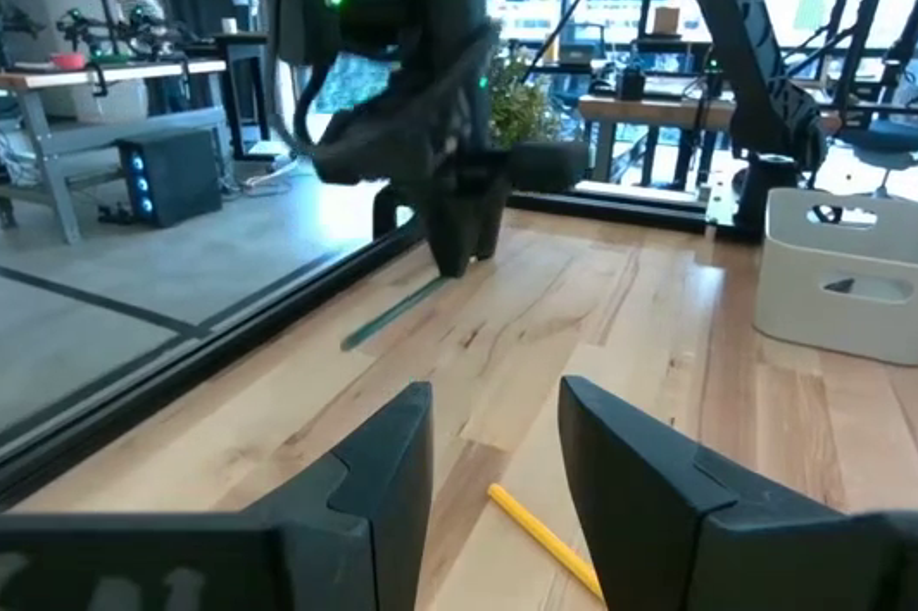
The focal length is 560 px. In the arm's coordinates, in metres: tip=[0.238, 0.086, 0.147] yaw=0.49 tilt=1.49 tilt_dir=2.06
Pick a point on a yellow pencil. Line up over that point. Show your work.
Yellow pencil: pixel (523, 516)
Spot straight below the gripper: below the picture
Error right in the picture ~ 0.035 m
Error up in the picture ~ 0.127 m
Picture right, in the arm's axes = (cos(yaw), sin(yaw)) = (cos(0.49), sin(0.49)) = (0.882, 0.471)
Picture up, in the arm's axes = (-sin(yaw), cos(yaw)) = (-0.471, 0.882)
Move = error right * picture right + error up * picture up = 0.035 * (0.882, 0.471) + 0.127 * (-0.471, 0.882) = (-0.029, 0.128) m
New position = tip + move = (0.238, 0.086) + (-0.029, 0.128) = (0.209, 0.214) m
Distance to move = sqrt((-0.029)**2 + 0.128**2) = 0.131 m
Lined up already (within 0.02 m)? 0.131 >= 0.02, so no
